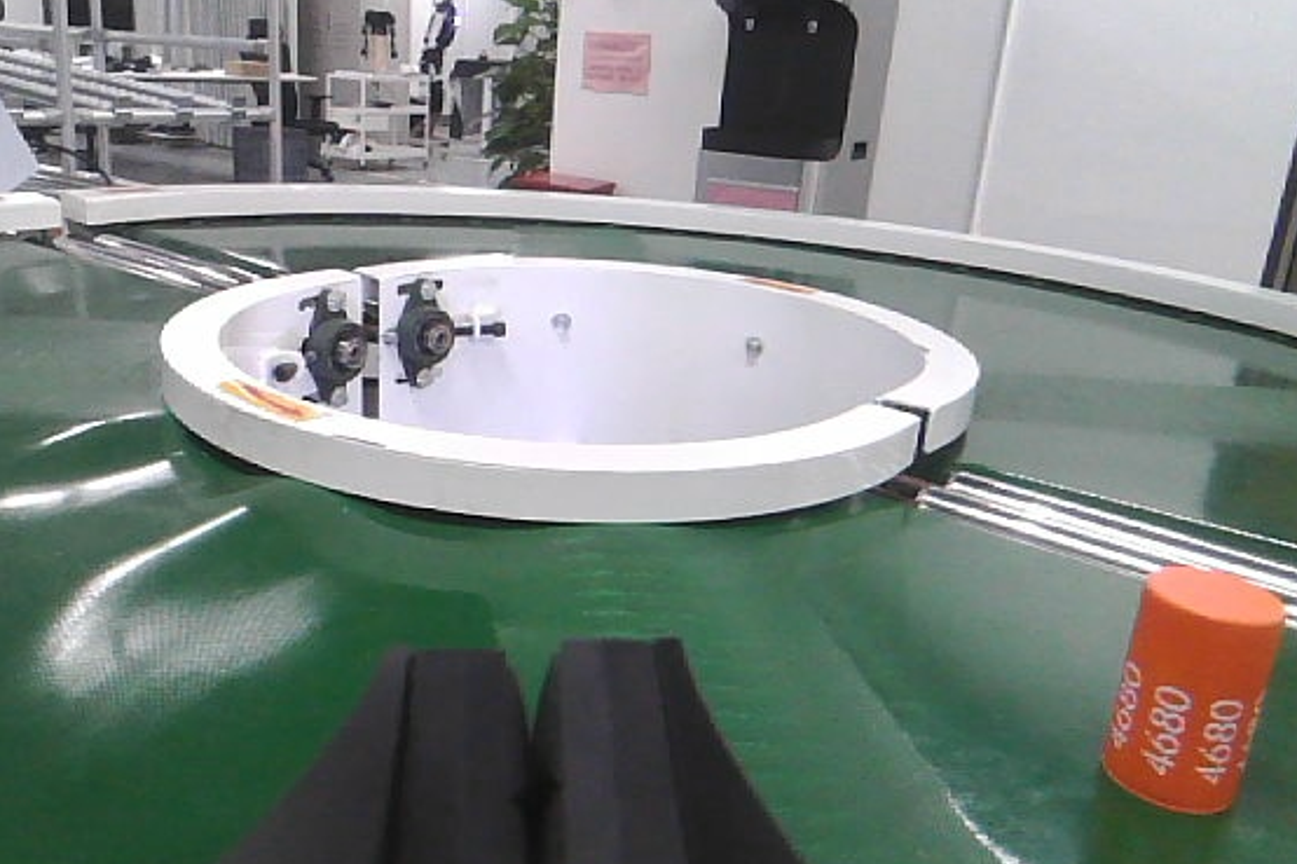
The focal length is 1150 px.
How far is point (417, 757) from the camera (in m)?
0.10
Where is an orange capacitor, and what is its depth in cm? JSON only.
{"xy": [1209, 631], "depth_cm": 39.1}
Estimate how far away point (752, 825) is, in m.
0.09
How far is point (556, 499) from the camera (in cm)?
60.5
